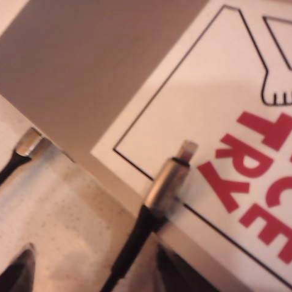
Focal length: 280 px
How much left-right adjustment before the fingers are lined up with the red-lettered sticker at (258,174) (centimetres)? Format: JSON Positive means right.
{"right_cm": 5.2}

How far past the fingertips, in the pointing direction, is the red-lettered sticker at (258,174) (centimetres)? Format: JSON
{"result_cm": 0.7}

